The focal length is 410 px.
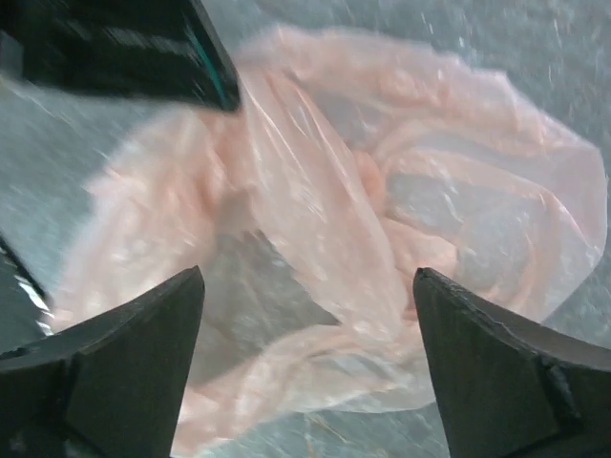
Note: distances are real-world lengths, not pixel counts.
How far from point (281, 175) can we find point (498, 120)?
212mm

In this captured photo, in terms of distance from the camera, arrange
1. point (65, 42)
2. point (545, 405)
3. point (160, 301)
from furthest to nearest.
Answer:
point (65, 42)
point (160, 301)
point (545, 405)

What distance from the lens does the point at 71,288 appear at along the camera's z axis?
0.310 m

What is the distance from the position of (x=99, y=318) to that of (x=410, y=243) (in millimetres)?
241

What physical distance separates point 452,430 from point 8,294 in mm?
327

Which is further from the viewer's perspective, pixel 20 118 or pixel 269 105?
pixel 20 118

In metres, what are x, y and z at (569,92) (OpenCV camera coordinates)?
(0.210, -0.109, 0.323)

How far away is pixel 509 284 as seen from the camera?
1.019ft

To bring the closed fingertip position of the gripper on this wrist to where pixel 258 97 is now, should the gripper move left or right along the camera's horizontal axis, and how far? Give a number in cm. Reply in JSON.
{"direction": "left", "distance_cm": 2.2}

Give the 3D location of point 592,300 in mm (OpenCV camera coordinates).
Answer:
(223, 55, 313)

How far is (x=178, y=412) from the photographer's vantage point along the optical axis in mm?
122

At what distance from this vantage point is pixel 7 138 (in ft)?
1.037

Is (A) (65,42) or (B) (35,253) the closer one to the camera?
(A) (65,42)

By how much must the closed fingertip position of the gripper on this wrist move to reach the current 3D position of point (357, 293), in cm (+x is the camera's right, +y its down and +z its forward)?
(2.4, 1.4, 5.0)

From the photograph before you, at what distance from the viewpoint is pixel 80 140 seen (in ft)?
1.038

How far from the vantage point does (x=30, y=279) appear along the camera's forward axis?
0.310m

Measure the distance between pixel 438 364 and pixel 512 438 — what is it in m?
0.045

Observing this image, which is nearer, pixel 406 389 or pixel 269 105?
pixel 269 105

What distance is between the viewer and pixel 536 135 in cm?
31.6

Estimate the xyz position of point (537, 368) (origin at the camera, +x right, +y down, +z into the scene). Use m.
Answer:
(0.039, 0.023, 0.068)

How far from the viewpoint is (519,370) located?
74 mm

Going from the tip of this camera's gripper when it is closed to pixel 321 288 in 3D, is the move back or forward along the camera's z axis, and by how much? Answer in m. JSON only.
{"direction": "forward", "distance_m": 0.050}

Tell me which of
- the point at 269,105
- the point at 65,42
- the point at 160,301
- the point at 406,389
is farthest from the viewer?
the point at 406,389

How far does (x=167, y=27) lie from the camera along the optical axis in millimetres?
148

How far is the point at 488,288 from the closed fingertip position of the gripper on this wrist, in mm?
214

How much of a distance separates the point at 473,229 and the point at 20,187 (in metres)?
0.346

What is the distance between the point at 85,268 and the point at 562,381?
0.323 metres
